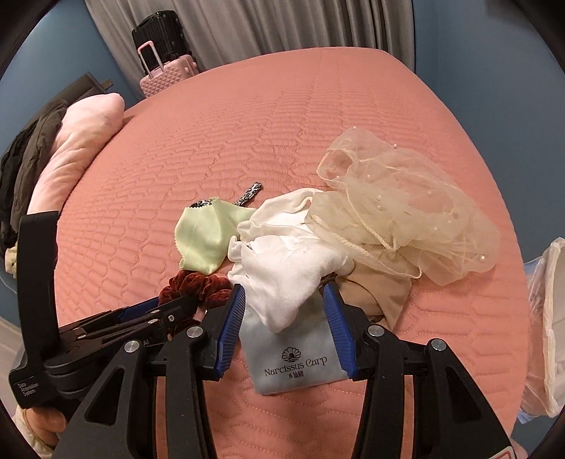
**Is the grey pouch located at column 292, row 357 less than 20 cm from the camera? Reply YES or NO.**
YES

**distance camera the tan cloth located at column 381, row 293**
14.0 cm

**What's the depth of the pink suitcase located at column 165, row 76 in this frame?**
104.2 cm

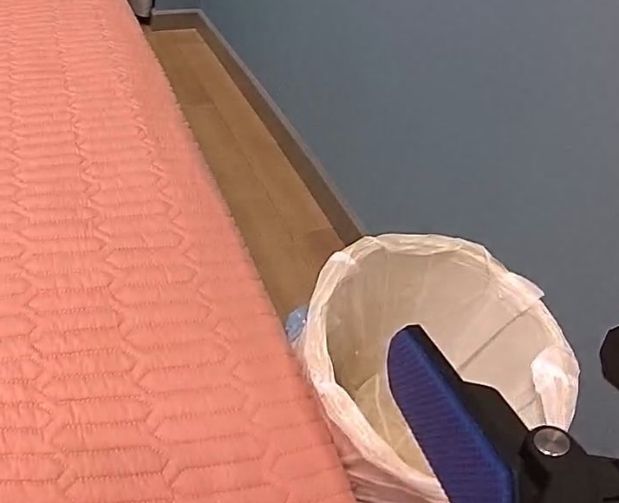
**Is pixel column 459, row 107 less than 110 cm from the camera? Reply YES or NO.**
YES

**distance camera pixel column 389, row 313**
50.5 cm

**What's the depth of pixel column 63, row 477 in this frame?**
27.0 cm

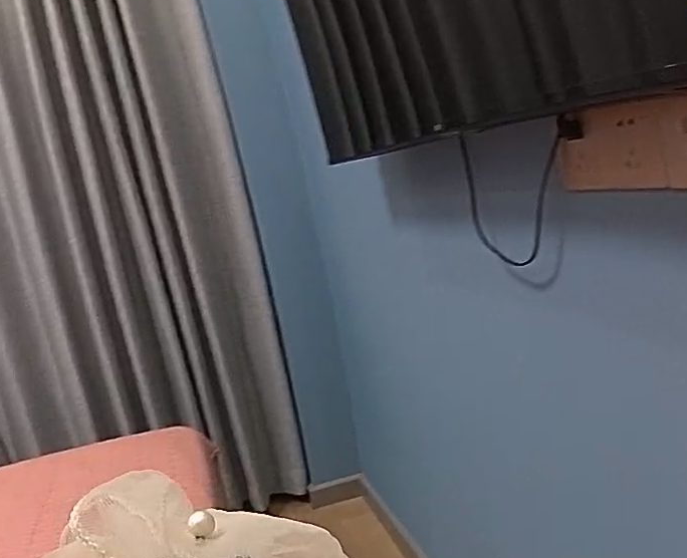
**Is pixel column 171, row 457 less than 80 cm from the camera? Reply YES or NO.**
NO

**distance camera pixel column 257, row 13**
165.4 cm

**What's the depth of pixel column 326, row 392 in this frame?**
180.6 cm

